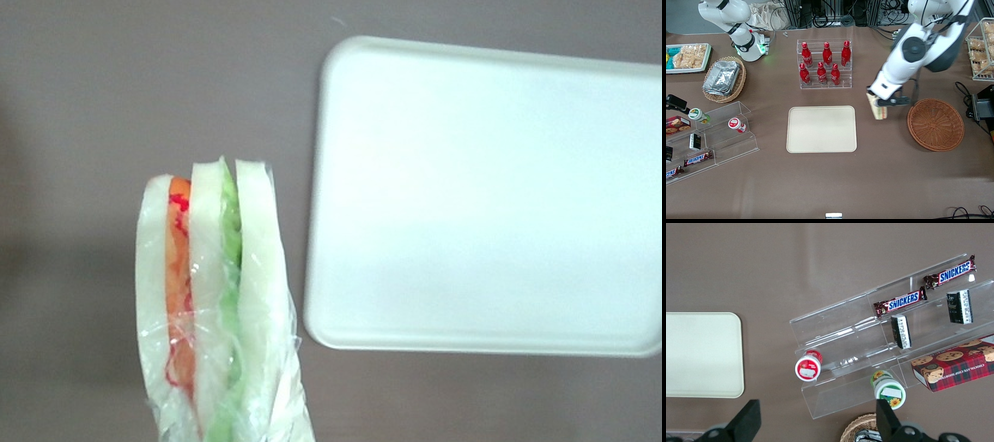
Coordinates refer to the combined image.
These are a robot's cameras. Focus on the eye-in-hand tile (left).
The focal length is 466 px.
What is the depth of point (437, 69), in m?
0.39
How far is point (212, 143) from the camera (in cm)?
39.0
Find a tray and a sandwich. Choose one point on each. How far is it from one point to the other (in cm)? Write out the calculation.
Tray: at (489, 194), depth ≈ 41.9 cm
Sandwich: at (214, 326), depth ≈ 12.6 cm
Offset in the image plane ≈ 22.5 cm
Depth offset = 41.9 - 12.6 = 29.3 cm
Straight-line distance = sqrt(offset in the image plane^2 + depth offset^2) = sqrt(22.5^2 + 29.3^2) = 36.9 cm
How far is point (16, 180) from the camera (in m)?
0.38
